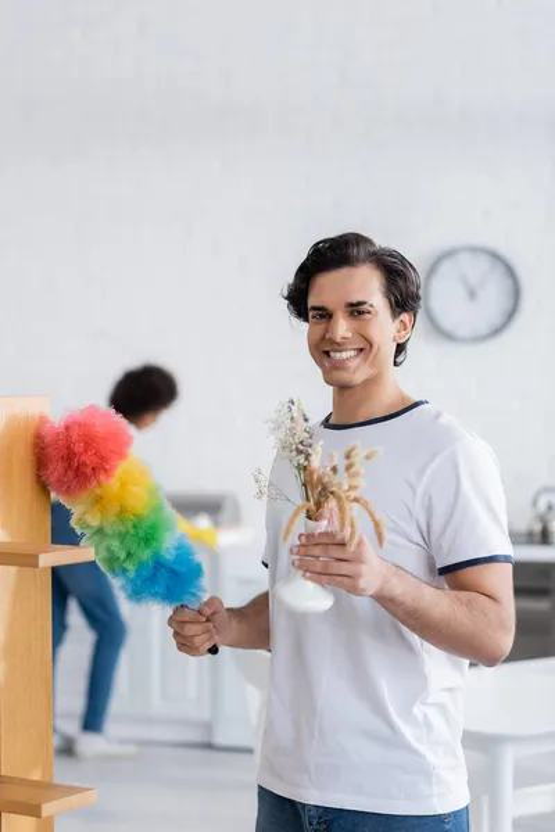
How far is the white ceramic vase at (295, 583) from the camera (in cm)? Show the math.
Opposite edges: (304, 520), (313, 614)
Actual size ≈ 13.4 cm
Apparent size = √((313 − 304)² + (614 − 520)²) = 94 px
Focal length ≈ 1990 px
Depth = focal length × actual size ÷ apparent size = 1990 × 13.4 ÷ 94 = 283.7 cm
